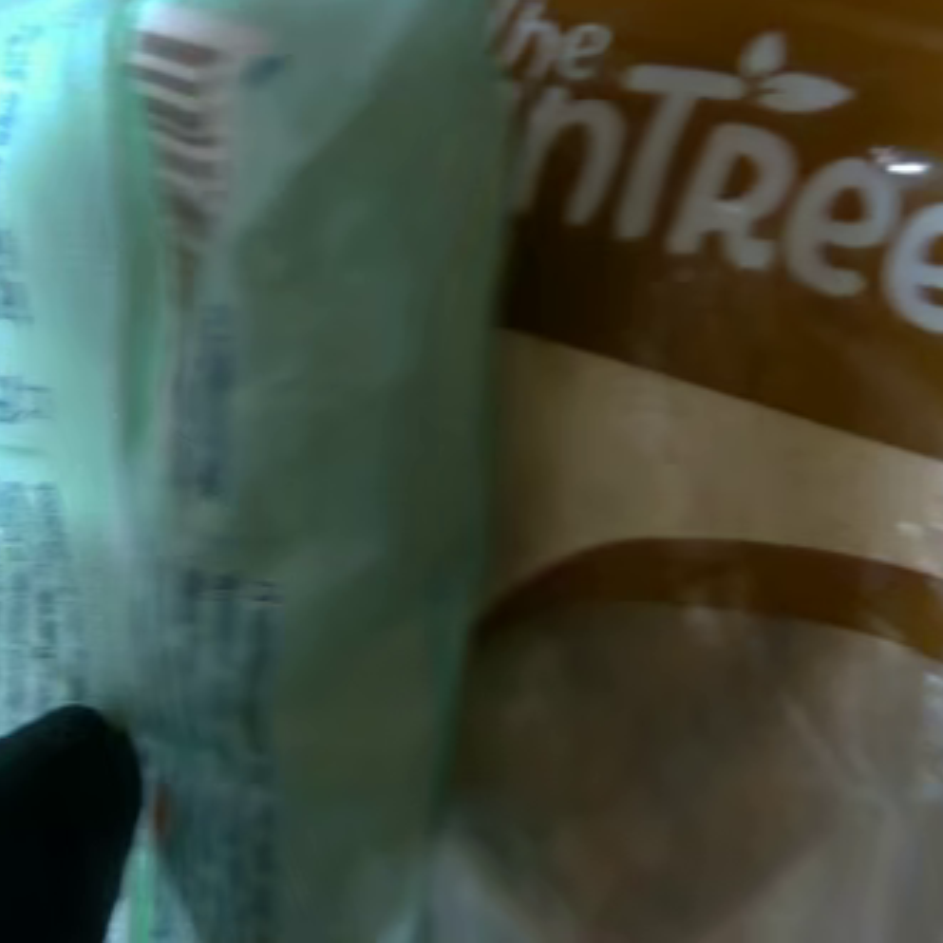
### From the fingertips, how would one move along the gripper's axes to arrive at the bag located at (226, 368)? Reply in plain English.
Go 2.4 cm to the left, 4.6 cm up and 0.6 cm back.

